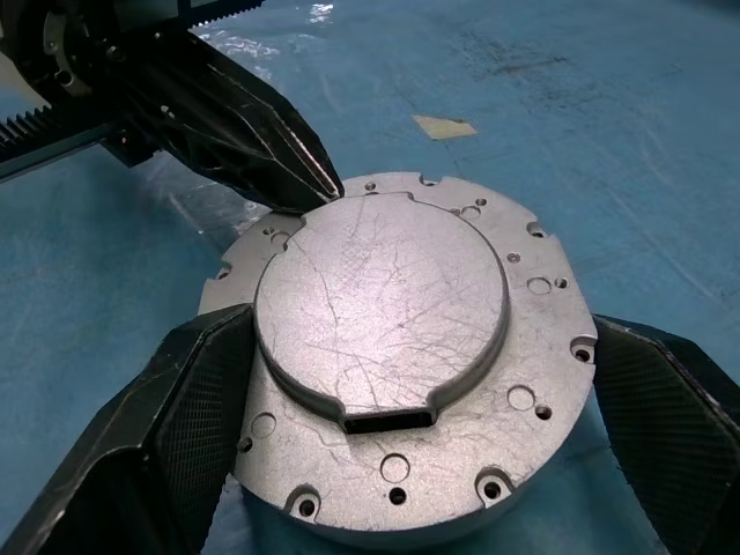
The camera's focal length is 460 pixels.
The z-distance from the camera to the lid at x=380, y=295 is 0.093 meters.
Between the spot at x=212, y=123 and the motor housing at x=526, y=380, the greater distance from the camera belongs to the spot at x=212, y=123.
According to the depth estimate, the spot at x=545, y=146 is 0.198 meters from the camera.
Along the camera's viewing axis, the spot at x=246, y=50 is 0.281 meters out.
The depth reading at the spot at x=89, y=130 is 0.136 meters.
